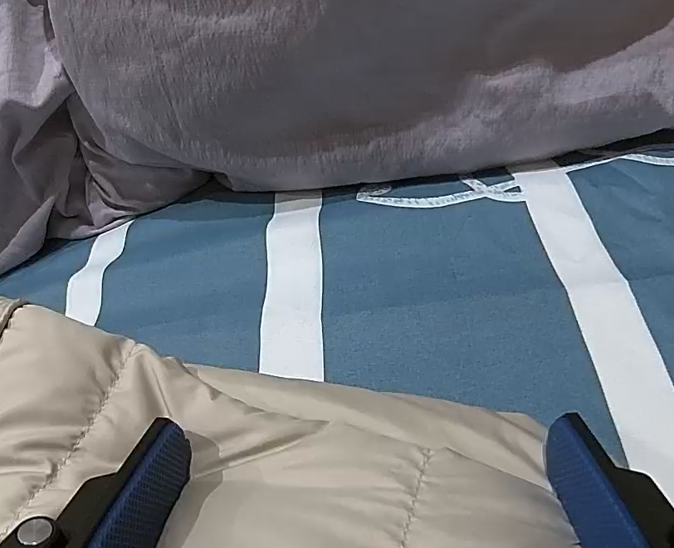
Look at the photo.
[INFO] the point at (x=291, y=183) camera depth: 11 inches
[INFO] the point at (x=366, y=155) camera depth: 10 inches
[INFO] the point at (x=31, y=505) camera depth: 4 inches
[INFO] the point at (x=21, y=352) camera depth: 5 inches
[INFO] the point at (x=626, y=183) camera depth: 9 inches
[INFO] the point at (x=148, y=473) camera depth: 4 inches
